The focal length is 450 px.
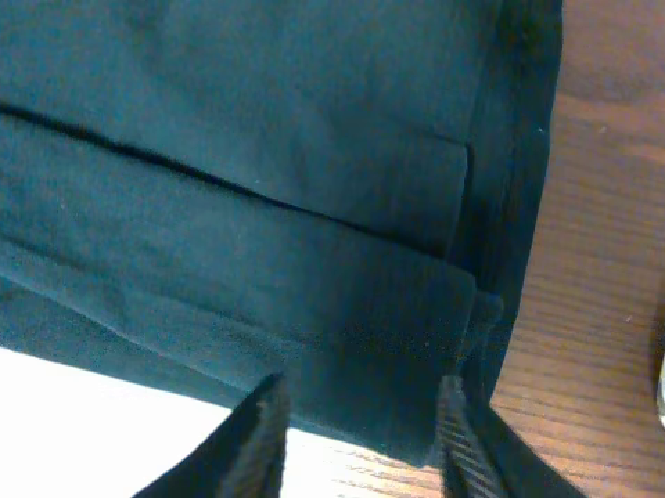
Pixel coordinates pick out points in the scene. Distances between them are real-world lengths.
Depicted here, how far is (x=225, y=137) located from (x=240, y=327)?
60 mm

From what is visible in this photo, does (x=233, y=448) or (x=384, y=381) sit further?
(x=384, y=381)

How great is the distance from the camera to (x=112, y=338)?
5.64 inches

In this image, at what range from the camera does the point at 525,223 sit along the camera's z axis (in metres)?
0.146

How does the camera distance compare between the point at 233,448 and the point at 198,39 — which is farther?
the point at 198,39

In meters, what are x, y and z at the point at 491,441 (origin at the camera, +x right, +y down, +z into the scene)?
(0.023, 0.028, 0.064)

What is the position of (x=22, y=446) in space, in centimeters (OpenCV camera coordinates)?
(-9.9, 6.3, 15.1)

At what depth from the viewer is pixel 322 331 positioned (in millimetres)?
133

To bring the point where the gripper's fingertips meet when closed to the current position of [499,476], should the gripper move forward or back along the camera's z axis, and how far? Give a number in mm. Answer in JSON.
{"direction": "back", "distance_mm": 38}

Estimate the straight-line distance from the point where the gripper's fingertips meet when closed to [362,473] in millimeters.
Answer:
69

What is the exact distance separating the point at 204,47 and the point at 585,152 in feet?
0.433

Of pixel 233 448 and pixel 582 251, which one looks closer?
pixel 233 448

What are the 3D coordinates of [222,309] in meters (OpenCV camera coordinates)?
(-0.033, 0.018, 0.137)

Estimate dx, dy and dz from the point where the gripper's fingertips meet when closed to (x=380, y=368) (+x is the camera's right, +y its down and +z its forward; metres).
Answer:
(0.008, 0.001, 0.036)

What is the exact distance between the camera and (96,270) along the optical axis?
0.140 m

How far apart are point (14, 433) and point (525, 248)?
0.581 feet

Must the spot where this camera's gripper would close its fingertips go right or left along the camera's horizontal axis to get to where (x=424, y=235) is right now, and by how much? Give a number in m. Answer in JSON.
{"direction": "right", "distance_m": 0.023}

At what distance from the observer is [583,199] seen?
14.8 cm

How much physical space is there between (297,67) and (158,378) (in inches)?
4.30

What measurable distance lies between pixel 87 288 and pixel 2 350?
1.58 inches

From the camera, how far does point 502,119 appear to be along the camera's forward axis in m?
0.147

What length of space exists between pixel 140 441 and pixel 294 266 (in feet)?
0.258

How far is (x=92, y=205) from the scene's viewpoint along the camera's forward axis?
0.140 m

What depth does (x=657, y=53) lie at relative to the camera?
0.148 meters

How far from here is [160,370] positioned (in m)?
0.145
